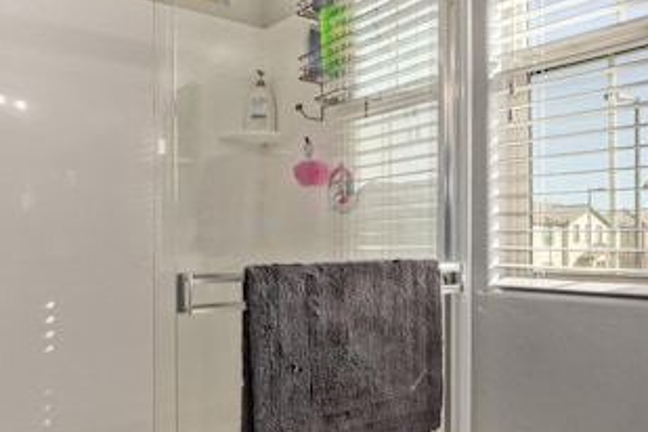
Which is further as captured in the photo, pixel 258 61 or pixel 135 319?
pixel 135 319

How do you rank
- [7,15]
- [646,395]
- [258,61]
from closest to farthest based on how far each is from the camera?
[646,395] → [258,61] → [7,15]

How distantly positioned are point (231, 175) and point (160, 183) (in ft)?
0.54

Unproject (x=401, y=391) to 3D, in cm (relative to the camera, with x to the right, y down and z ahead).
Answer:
(19, 42, 151)

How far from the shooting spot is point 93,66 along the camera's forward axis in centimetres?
216

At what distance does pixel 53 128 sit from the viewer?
2090mm

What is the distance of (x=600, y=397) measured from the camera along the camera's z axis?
1.41 metres

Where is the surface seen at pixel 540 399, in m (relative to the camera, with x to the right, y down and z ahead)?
(0.53, 0.45, 1.54)

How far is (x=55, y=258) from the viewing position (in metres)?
2.09

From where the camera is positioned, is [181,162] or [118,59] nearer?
[181,162]

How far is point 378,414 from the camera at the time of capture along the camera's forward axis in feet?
4.82

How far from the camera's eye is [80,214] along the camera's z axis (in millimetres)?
2133

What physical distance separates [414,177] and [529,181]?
30cm

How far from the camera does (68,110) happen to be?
2.11m

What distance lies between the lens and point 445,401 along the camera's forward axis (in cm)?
171

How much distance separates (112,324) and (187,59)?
108cm

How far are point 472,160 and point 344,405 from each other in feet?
2.40

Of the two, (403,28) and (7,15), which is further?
(7,15)

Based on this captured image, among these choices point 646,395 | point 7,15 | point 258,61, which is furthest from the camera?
point 7,15

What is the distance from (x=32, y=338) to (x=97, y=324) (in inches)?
7.7

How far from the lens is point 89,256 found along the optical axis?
214 cm

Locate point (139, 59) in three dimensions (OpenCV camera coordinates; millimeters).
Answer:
(-618, -527, 2235)

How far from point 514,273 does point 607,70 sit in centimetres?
55
